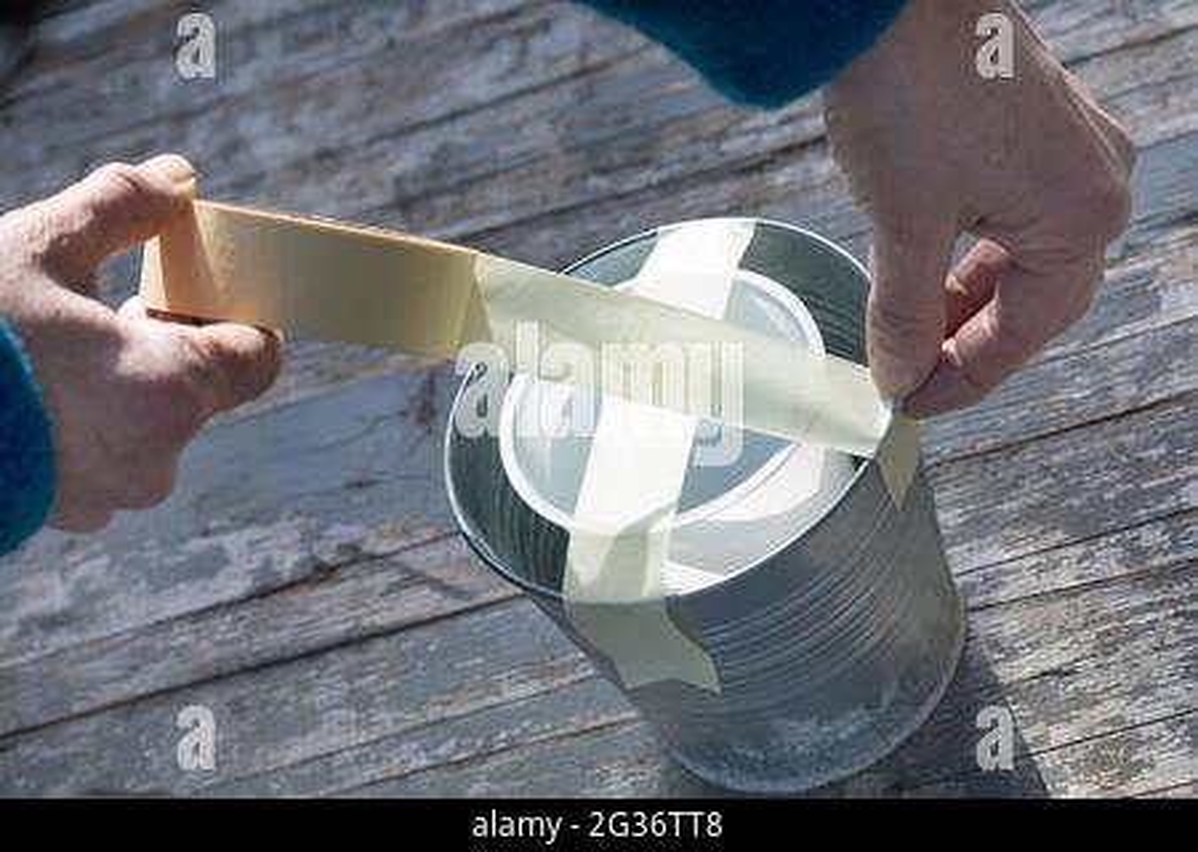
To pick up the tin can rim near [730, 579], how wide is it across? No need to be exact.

152 mm.

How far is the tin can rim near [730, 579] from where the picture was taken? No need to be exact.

769 mm.

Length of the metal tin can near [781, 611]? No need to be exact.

194 mm.

